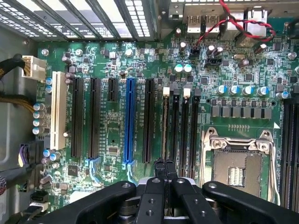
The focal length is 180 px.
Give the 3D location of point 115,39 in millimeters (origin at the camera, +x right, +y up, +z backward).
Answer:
(-38, 83, -204)

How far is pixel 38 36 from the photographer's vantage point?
200 mm

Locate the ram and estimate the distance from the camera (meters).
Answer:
(165,124), 0.198 meters

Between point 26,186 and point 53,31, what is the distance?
0.544 feet

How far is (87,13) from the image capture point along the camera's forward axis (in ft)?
0.497

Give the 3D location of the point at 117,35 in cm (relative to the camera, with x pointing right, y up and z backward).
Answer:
(-3.4, 8.3, -19.4)

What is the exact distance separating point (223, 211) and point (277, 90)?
150mm

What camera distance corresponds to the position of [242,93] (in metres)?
0.193

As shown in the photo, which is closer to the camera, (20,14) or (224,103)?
(20,14)

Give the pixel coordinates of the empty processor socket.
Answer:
(235, 163)

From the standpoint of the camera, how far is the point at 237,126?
19.3 centimetres

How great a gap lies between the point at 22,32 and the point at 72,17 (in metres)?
0.071

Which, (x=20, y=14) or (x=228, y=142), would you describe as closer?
(x=20, y=14)

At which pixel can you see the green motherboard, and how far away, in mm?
(112,126), 208 mm

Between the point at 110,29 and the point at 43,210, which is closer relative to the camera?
the point at 110,29

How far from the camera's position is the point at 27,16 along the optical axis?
157mm

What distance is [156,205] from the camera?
0.081 meters

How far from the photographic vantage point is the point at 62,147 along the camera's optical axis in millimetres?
206

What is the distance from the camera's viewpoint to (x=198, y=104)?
190mm

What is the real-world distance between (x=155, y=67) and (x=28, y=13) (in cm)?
12.4
